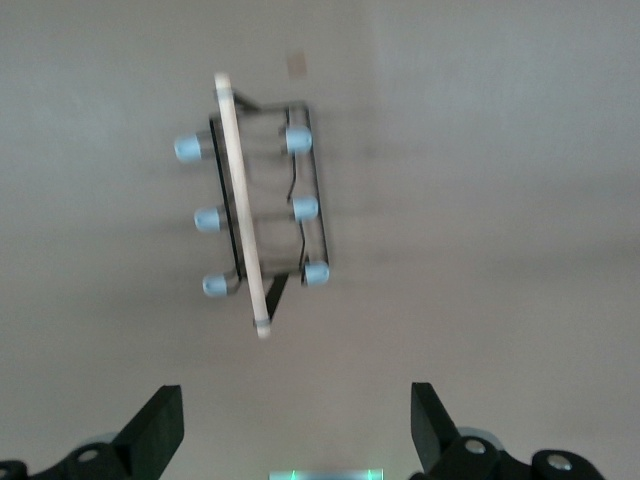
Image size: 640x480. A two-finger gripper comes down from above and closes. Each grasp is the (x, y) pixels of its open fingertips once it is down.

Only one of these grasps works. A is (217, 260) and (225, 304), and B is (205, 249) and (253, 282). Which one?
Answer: A

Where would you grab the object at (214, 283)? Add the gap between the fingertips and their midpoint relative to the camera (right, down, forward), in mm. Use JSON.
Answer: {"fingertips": [[215, 267], [221, 297]], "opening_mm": 46, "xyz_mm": [-150, 55, 557]}

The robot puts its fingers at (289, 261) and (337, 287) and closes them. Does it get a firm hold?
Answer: Yes

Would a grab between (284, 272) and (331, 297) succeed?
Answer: No

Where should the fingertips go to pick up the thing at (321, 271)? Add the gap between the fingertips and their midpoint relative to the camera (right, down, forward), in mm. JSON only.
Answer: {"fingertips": [[315, 255], [316, 287]], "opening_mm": 48, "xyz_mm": [-11, 38, 551]}

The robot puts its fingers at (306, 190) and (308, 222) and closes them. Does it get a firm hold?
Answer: Yes

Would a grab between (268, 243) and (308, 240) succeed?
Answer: No

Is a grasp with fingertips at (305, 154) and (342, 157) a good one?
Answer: No

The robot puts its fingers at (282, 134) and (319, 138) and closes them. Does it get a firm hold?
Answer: Yes

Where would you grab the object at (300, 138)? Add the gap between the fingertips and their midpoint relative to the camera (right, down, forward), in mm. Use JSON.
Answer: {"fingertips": [[296, 161], [305, 122]], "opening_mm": 42, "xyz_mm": [-24, -109, 412]}

